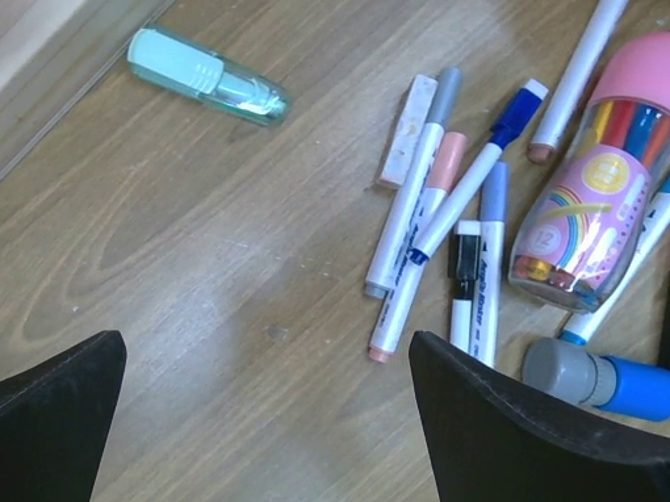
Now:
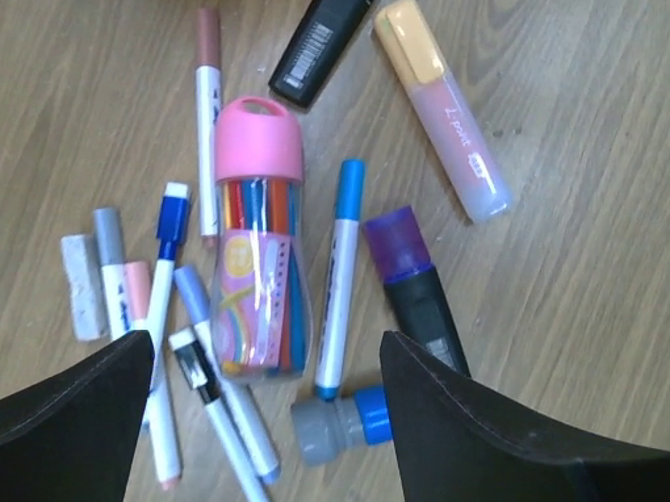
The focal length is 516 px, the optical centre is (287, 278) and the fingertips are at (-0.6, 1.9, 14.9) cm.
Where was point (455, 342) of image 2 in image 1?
out of view
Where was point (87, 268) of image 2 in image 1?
[425, 115]
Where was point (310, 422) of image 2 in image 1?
[573, 354]
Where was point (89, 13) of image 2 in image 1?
out of view
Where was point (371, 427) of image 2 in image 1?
[623, 390]
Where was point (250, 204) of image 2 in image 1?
[635, 130]
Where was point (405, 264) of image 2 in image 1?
out of view
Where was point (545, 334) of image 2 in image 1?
out of view
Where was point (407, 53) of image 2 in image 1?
out of view
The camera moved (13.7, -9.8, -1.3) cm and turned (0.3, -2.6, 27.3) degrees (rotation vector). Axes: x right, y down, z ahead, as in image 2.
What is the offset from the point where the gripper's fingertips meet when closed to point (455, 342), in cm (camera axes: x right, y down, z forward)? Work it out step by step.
Match in image 1: out of view, so can't triangulate
Depth by eye ≈ 25.8 cm
Right of the camera = (x - centre x) * depth / focal length = (455 - 287) * 25.8 / 516 = 8.4 cm
Down from the camera = (y - centre y) * depth / focal length = (342 - 278) * 25.8 / 516 = 3.2 cm
From the fingertips = (right, down, depth) - fingertips = (8.4, 3.2, 25.8) - (-0.6, 1.9, 14.9) = (9.0, 1.3, 10.9) cm
Is that point where the fingertips would close? no
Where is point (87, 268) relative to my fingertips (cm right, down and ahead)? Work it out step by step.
Match in image 1: (425, 115)
Lens distortion: small
Without the rotation = (425, 115) rotated by (-0.3, 2.6, -27.3) degrees = (358, 65)
Disparity in x = 358 - 87 = 271 px
Pixels from centre = 358 - 287 = 71 px
Depth = (focal length * move right - pixels from centre * move ahead) / disparity = (516 * 13.7 - 71 * (-1.3)) / 271 = (7069.2 - (-92.3)) / 271 = 7161.5 / 271 = 26.4 cm
Right of the camera = (x - centre x) * depth / focal length = (87 - 287) * 26.4 / 516 = -10.2 cm
Down from the camera = (y - centre y) * depth / focal length = (268 - 278) * 26.4 / 516 = -0.5 cm
From the fingertips = (right, down, depth) - fingertips = (-10.2, -0.5, 26.4) - (-0.6, 1.9, 14.9) = (-9.6, -2.4, 11.5) cm
Is that point where the fingertips would close? no
